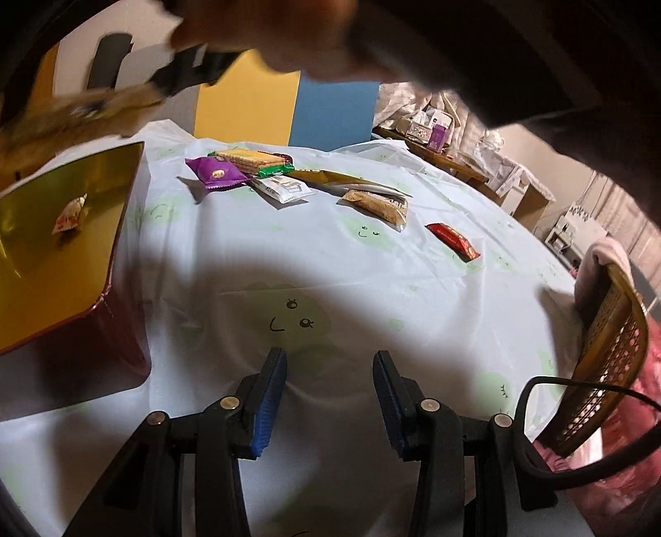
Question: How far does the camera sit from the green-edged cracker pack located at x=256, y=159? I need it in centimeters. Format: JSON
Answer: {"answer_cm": 26.7}

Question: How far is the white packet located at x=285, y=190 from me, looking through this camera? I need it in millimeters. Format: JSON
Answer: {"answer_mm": 248}

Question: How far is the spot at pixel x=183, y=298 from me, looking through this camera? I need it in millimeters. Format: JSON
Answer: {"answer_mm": 142}

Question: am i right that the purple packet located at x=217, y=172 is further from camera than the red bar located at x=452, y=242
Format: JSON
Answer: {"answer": false}

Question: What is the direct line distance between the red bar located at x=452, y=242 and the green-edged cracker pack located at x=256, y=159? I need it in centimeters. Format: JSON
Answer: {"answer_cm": 26.5}

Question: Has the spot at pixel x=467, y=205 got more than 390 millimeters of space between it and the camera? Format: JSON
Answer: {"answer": true}

